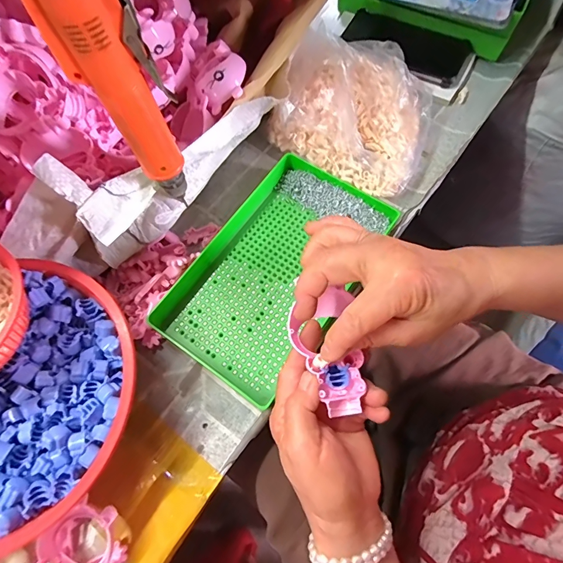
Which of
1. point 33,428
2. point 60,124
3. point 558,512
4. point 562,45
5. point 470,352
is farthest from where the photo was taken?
point 562,45

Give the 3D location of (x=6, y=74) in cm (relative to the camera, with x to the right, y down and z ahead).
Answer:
(-25.2, -19.0, 34.6)

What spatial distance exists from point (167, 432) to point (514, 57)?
624mm

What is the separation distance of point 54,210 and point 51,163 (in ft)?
0.15

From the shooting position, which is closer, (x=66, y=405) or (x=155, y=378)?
(x=66, y=405)

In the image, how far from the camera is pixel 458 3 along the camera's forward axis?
429mm

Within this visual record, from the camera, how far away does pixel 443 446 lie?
14.56 inches

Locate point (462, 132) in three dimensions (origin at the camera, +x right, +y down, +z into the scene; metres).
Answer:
(0.224, -0.185, 0.456)

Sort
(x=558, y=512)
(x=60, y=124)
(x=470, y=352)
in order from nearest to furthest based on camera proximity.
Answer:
(x=558, y=512), (x=60, y=124), (x=470, y=352)

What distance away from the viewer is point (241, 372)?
1.190 feet

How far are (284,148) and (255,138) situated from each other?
4.2 centimetres

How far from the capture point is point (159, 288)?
39.4 cm

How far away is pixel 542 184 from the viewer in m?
0.64

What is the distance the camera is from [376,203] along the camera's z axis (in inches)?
15.64

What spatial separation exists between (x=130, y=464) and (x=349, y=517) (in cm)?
21.5

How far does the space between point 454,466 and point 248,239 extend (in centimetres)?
30.7

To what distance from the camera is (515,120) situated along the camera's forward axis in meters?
0.56

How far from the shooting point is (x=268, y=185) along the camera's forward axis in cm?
43.4

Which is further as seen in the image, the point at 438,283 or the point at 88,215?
the point at 88,215

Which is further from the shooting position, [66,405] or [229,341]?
[229,341]

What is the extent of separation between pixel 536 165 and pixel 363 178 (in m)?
0.39

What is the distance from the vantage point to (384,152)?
0.45 m

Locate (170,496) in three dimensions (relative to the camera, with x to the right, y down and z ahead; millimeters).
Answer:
(-101, 195, 333)
